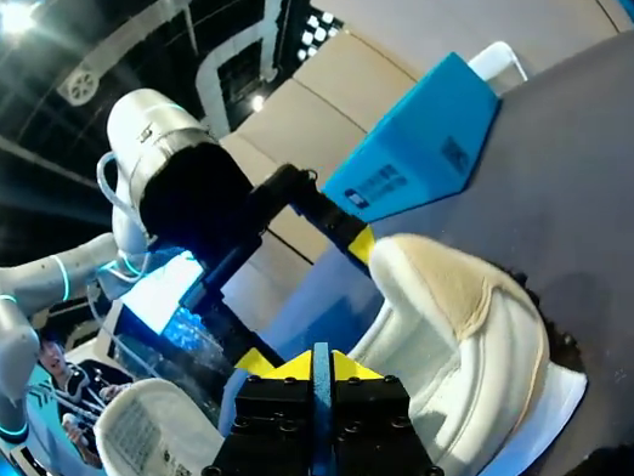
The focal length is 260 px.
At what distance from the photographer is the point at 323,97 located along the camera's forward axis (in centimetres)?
227.9

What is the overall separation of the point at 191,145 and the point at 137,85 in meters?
4.758

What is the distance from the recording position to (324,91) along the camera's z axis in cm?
226.1

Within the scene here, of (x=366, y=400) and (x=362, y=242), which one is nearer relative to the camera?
(x=366, y=400)

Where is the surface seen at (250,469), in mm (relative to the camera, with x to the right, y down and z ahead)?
(-18, 58, 44)

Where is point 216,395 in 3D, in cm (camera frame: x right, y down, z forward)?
(-89.8, 136.1, 181.4)

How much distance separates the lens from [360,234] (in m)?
0.157

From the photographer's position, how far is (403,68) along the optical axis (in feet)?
6.839

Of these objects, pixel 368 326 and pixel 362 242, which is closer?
pixel 362 242

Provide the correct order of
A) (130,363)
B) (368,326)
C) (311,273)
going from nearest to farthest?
1. (368,326)
2. (311,273)
3. (130,363)

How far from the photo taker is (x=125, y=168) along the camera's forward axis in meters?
0.189

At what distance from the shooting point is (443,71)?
33.0 cm

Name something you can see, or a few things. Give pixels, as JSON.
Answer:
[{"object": "shoe", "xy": [464, 326]}]

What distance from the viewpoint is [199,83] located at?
3973mm

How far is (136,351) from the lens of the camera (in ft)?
5.742

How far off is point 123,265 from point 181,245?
1.414ft

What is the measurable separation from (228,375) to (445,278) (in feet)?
7.199

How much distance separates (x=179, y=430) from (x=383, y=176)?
42.0 cm
